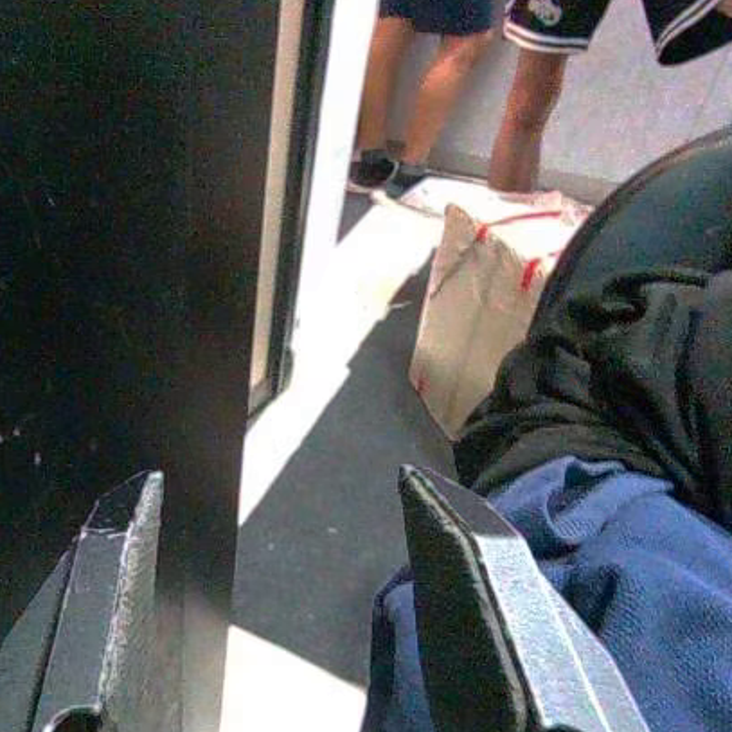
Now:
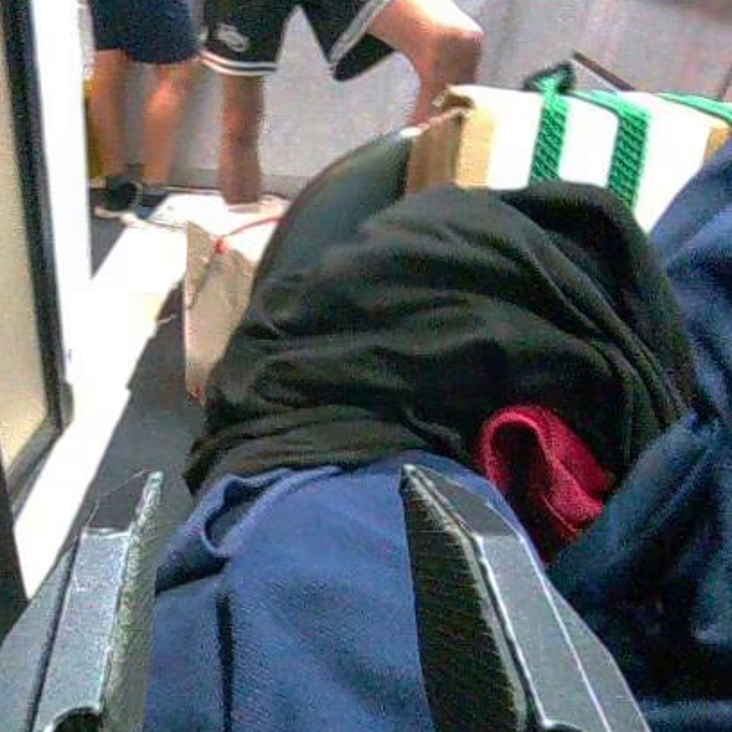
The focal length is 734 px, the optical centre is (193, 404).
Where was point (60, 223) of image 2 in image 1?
[319, 187]
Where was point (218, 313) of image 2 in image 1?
[464, 306]
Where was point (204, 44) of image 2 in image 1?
[508, 13]
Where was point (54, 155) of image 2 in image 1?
[329, 116]
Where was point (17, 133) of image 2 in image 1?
[297, 89]
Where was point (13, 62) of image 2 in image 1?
[309, 15]
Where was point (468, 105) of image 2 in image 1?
out of view
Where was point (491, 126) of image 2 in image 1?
out of view
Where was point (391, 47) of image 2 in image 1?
out of view
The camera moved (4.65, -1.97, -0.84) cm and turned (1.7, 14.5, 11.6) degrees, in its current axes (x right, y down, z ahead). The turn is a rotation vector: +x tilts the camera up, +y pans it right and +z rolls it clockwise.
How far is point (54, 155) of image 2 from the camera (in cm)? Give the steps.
Same point in image 1: (329, 116)
Lens distortion: small
With the camera's turn undone = (329, 116) rotated by (-1.7, -14.5, -11.6) degrees = (85, 140)
Disparity in x = 85 - 54 = 31 px
Pixels from centre = 85 - 193 = -108 px
Depth = (focal length × move right - pixels from centre × move ahead) / disparity = (734 × 4.65 - (-108) × (-0.84)) / 31 = (3413.1 - 90.72) / 31 = 3322.38 / 31 = 107.2 cm
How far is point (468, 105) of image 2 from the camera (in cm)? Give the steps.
Same point in image 1: out of view, so can't triangulate
Depth by eye ≈ 37.2 cm
